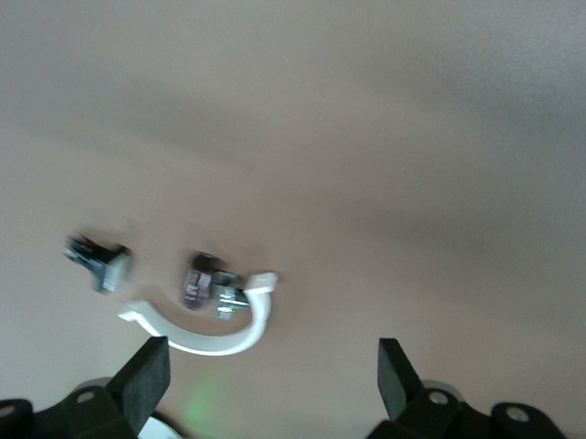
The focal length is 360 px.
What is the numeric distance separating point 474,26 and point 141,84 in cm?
25.6

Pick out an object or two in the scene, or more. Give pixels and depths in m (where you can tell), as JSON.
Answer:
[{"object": "ring", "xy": [213, 341]}, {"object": "clip", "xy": [101, 262], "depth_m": 0.373}]

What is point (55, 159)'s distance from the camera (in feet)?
1.12

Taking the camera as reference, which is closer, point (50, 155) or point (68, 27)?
point (68, 27)

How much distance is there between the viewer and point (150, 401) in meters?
0.14

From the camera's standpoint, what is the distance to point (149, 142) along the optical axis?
0.32m

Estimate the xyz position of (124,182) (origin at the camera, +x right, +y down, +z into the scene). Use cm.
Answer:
(-16.8, -4.0, 34.5)

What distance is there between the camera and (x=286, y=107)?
286 mm

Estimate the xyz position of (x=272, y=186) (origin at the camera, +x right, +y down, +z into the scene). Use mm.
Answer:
(-21, -34, 325)

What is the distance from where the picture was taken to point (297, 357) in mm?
448

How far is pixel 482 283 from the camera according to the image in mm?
351

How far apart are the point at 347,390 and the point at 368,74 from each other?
1.286 feet

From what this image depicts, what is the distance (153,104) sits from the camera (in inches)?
11.79

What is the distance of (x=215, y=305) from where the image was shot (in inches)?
16.51

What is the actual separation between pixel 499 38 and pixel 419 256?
19.0 cm

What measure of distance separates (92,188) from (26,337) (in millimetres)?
309

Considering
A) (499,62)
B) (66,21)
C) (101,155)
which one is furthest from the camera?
(101,155)

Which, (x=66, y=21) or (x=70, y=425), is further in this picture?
(x=66, y=21)
